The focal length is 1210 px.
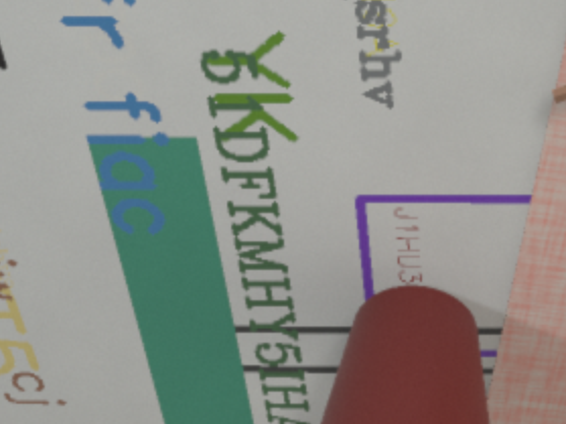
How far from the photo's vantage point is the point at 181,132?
16.67 inches

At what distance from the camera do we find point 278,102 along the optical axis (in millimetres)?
409

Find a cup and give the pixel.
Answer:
[408, 414]

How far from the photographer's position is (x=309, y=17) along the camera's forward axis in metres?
0.387

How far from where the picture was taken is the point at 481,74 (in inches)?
15.34

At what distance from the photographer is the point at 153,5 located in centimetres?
39.3
